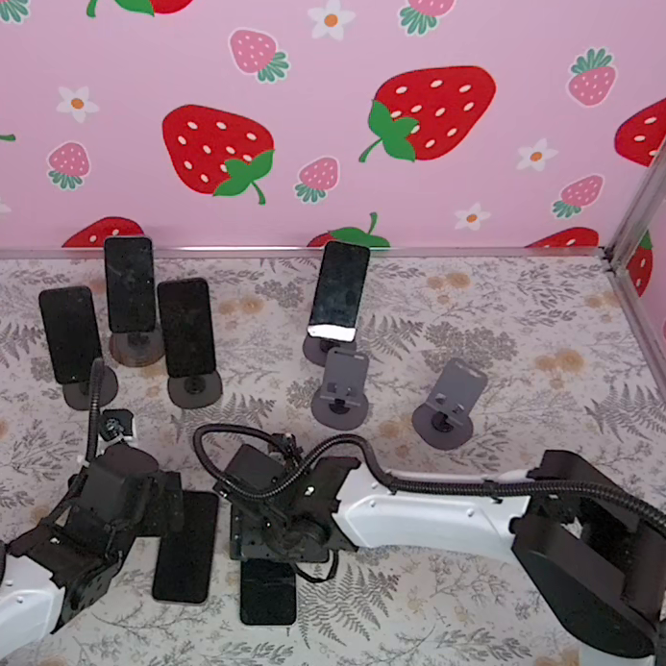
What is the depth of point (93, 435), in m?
0.67
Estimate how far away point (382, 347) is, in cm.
110.6
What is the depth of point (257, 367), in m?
1.09
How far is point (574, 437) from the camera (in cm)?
100.8
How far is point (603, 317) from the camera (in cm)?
115.5
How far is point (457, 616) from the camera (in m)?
0.85
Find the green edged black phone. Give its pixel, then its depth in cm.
(336, 308), 103.4 cm
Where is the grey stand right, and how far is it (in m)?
(460, 385), 0.951 m
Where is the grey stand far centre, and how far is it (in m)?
(315, 346), 1.106 m
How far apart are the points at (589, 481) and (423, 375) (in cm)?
56.6
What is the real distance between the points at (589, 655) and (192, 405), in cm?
61.4
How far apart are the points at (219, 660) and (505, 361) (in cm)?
61.1
